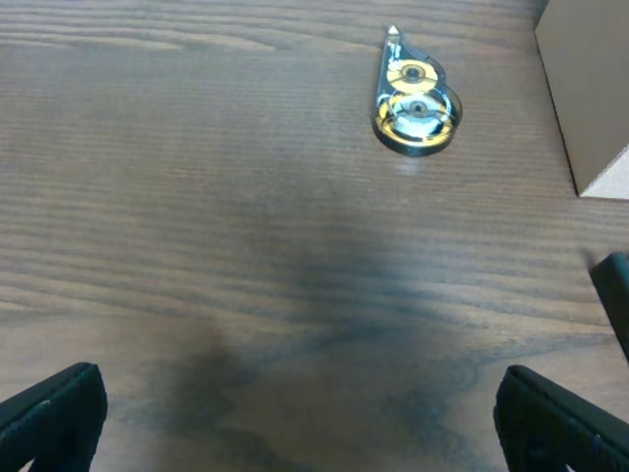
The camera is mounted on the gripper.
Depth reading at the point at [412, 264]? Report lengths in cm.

20.1 centimeters

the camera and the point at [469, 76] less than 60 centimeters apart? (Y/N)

Y

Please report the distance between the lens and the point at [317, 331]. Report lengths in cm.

18.5 centimeters

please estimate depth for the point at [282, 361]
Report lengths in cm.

17.8 centimeters

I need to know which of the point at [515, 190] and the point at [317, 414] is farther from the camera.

the point at [515, 190]

